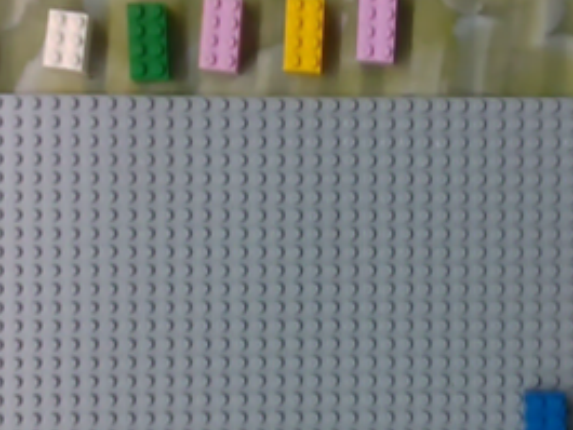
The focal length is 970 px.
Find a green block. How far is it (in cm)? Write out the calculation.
Pixel: (148, 14)
Edges: (147, 2), (149, 80)
Size in the image = √((149 - 147)² + (80 - 2)²) = 78 px
True size ≈ 3.3 cm
Depth = focal length · true size / size in the image = 970 · 3.3 / 78 = 41.0 cm
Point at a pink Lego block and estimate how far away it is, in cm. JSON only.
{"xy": [377, 14], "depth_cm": 41.6}
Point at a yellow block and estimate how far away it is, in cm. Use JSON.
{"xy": [305, 3], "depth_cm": 41.5}
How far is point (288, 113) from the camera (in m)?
0.42
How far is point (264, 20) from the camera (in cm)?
42.3
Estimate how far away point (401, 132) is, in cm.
42.2
